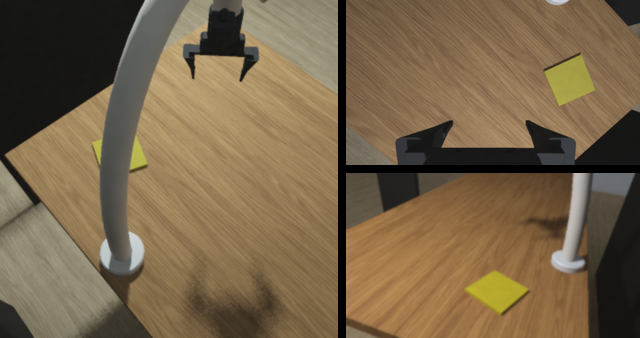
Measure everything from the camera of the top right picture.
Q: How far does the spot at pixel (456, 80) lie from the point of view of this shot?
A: 16.5 in
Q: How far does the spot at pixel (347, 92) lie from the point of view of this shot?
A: 16.8 in
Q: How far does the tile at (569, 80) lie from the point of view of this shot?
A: 16.0 in
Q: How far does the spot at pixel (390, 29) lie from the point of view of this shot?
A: 15.8 in
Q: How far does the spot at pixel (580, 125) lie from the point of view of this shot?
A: 17.0 in
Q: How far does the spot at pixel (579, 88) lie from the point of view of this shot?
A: 16.1 in
